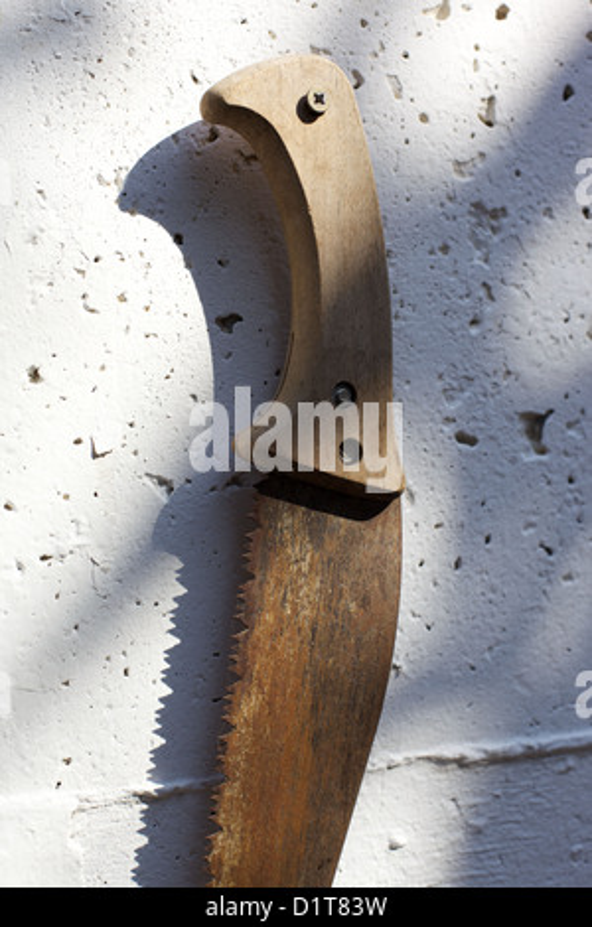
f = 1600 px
**How wide should I open the fingers to get around the rusty metal blade at (306, 683) in millimetres?**
51 mm

**How long do you think the wooden saw handle at (324, 265) is in millimetres?**
150 mm

**Checking: how far is the wooden saw handle at (324, 265) from the rusty metal blade at (306, 683) in millimetres?**
142 mm

**I'd like the distance from the camera to the hand saw at (314, 494). (in millimetres)**
549 mm

